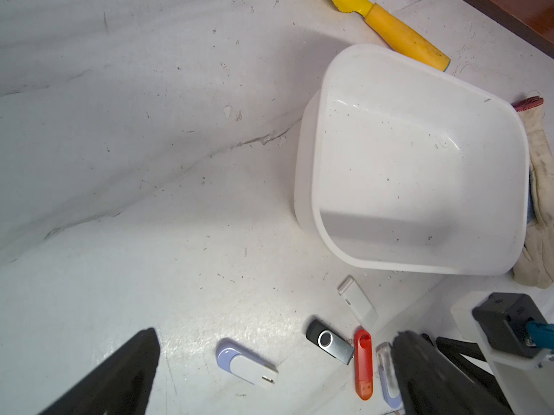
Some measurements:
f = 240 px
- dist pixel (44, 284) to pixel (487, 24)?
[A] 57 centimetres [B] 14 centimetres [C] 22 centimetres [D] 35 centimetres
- A
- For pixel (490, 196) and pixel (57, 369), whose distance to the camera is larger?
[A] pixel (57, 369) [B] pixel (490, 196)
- B
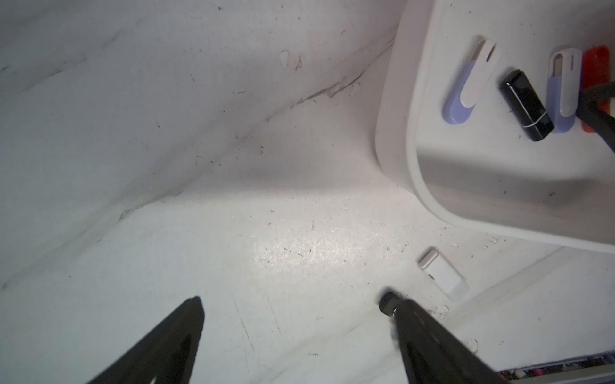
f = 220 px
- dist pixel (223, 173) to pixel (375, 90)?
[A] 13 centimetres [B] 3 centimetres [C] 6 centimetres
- A
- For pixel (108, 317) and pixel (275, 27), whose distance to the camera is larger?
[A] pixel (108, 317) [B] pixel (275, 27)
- A
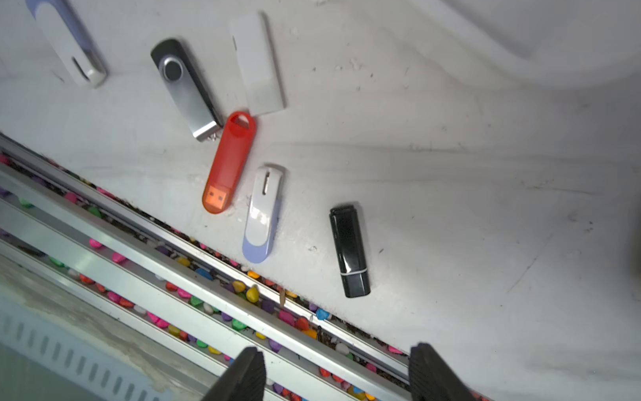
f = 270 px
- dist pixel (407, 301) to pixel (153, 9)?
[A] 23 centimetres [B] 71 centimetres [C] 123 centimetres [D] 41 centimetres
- A
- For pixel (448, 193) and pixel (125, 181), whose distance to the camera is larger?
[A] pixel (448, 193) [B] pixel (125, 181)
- B
